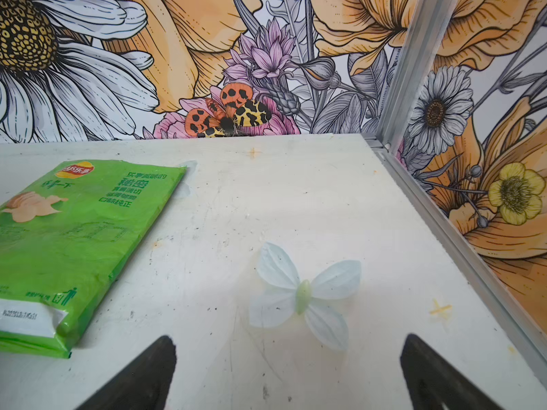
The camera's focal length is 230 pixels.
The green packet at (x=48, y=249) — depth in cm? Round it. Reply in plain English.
It's 20 cm away.
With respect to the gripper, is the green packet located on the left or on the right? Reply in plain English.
Left for the green packet.
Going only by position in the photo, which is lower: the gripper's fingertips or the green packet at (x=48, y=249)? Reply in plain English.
The gripper's fingertips are lower in the photo.
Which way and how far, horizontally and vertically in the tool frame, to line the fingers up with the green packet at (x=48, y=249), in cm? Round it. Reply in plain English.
It's 21 cm left and 3 cm down.
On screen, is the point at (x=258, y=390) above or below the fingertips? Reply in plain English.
The point at (x=258, y=390) appears below the fingertips in the camera image.
